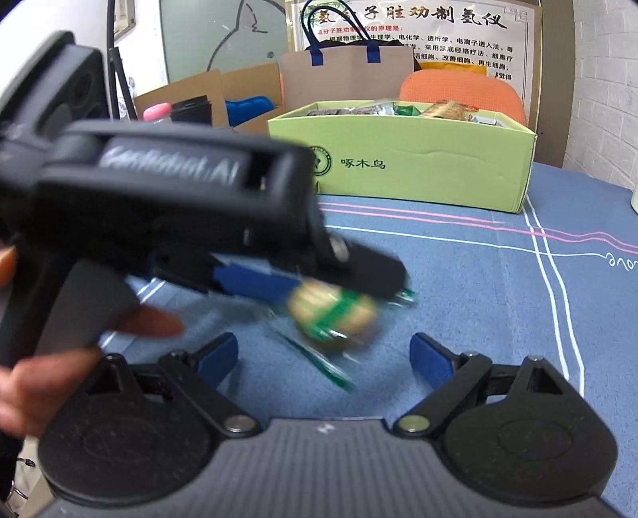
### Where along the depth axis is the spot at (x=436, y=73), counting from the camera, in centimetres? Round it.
Maybe 63cm.

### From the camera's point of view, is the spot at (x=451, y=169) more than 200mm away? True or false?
true

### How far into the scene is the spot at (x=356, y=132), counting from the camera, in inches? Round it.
Depth: 11in.

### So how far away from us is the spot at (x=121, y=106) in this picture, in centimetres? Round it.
The spot at (x=121, y=106) sits about 63cm away.

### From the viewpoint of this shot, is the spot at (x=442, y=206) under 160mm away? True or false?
false

